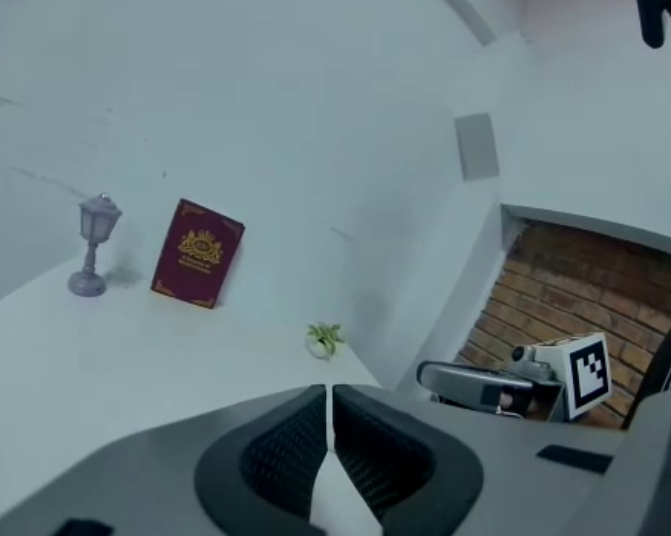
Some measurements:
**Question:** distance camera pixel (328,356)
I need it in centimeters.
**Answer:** The z-distance from the camera to pixel (328,356) is 54.0 cm.

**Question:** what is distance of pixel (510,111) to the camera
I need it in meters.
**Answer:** From the viewpoint of this photo, pixel (510,111) is 0.612 m away.

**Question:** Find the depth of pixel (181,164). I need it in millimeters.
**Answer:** In camera coordinates, pixel (181,164) has a depth of 441 mm.

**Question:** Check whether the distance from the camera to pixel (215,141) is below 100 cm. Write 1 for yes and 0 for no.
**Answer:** 1

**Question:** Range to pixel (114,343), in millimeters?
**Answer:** Pixel (114,343) lies at roughly 259 mm from the camera.

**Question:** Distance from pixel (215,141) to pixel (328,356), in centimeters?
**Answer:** The 3D distance between pixel (328,356) and pixel (215,141) comes to 57.7 cm.

